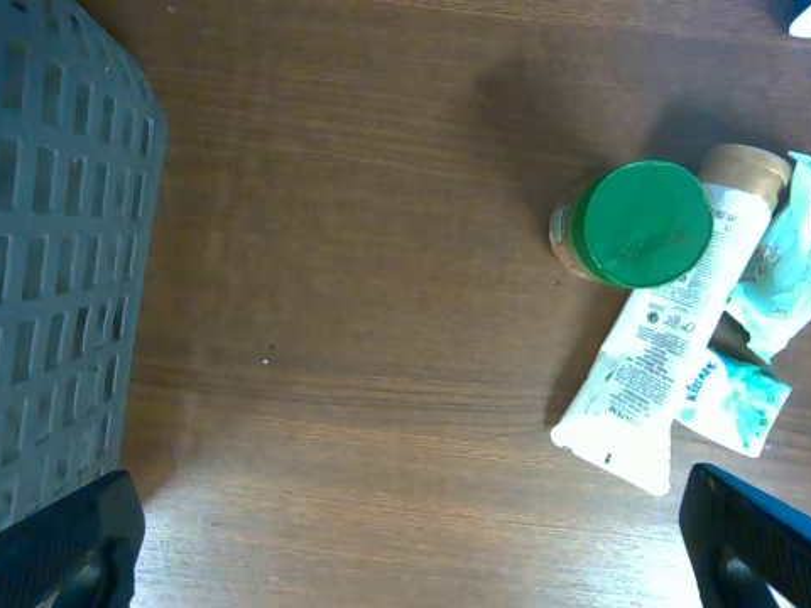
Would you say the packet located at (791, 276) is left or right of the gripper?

Right

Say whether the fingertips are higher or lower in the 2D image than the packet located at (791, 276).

Lower

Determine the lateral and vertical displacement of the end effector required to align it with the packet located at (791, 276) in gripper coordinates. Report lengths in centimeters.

Right 22.0 centimeters / down 5.3 centimeters

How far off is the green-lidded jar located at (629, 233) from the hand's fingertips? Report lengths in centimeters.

22.3 centimeters

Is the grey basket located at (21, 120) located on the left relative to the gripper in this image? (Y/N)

Y

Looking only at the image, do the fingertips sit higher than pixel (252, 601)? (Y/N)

Y

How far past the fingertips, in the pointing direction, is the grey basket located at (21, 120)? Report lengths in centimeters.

14.1 centimeters

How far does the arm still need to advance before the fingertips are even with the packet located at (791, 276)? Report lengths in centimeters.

22.5 centimeters

